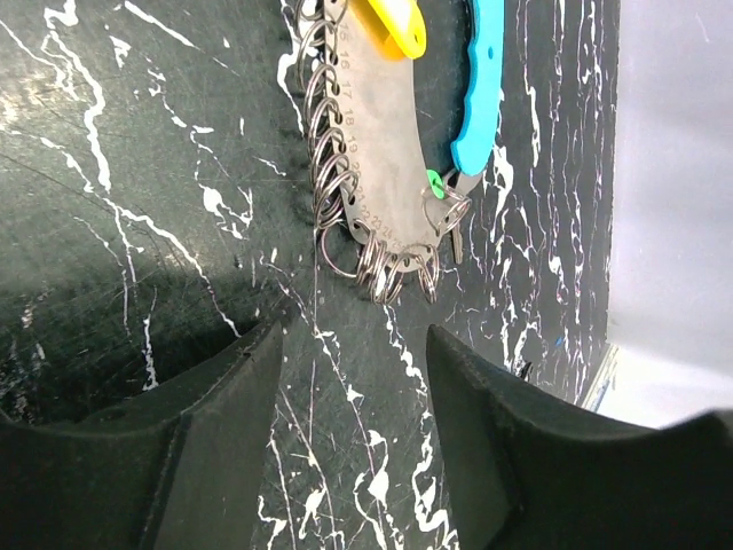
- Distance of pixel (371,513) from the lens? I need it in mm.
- Roughly 224 mm.
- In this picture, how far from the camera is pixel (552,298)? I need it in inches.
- Roughly 15.3 in.
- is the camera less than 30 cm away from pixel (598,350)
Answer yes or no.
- No.
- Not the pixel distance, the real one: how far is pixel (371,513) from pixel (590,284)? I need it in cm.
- Roughly 37.1 cm.
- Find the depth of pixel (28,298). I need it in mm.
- Roughly 98 mm.
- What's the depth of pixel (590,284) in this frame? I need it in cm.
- Roughly 48.0 cm.
